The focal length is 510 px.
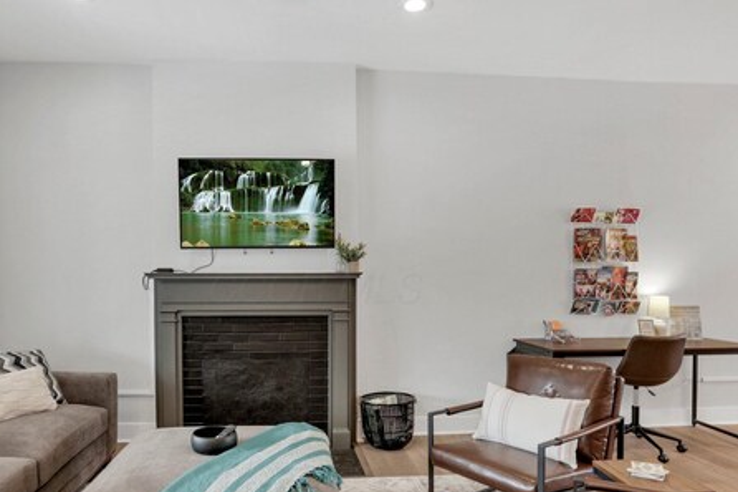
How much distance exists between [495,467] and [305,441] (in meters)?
0.87

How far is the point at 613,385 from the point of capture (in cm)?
265

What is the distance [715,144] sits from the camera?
15.3 feet

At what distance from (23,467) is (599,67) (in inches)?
176

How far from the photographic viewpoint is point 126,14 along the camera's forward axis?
3.07 m

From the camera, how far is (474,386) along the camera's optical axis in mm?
4117

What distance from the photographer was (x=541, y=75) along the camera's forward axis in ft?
14.2

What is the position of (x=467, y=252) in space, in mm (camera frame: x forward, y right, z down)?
(4179, 759, 64)

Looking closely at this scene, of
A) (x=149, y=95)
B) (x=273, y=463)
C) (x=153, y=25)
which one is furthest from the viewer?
(x=149, y=95)

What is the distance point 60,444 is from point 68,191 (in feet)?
6.78

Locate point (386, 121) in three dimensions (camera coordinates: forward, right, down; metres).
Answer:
(4.11, 0.11, -0.95)

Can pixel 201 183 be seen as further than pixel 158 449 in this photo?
Yes

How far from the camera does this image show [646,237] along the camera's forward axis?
4.49m

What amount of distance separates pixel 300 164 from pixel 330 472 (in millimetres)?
2320

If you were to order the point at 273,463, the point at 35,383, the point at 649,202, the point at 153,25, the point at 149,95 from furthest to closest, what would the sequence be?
the point at 649,202 > the point at 149,95 > the point at 153,25 > the point at 35,383 > the point at 273,463

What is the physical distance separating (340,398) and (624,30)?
120 inches

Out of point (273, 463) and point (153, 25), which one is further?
point (153, 25)

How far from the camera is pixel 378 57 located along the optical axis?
3.84 m

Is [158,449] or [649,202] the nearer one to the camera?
[158,449]

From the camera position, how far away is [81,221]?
3693 mm

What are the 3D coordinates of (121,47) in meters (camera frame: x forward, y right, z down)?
(3.51, -1.72, -1.36)

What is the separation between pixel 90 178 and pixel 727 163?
5132 millimetres

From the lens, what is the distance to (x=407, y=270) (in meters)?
4.08
